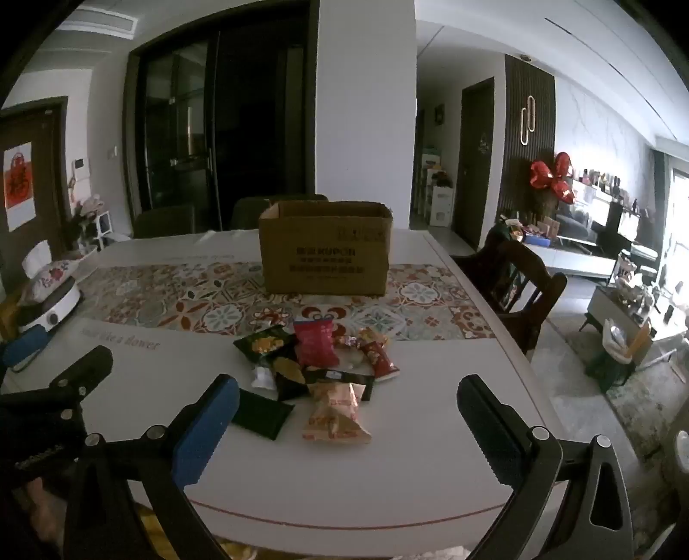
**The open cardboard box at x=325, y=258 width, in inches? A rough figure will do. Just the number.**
9

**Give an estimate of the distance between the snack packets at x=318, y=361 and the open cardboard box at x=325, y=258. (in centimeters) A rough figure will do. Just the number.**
19

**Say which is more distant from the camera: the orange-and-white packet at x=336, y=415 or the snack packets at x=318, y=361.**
snack packets

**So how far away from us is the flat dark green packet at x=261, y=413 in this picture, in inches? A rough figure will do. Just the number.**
10

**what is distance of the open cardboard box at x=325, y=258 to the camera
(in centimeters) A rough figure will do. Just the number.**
46

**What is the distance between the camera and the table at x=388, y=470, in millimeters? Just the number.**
218

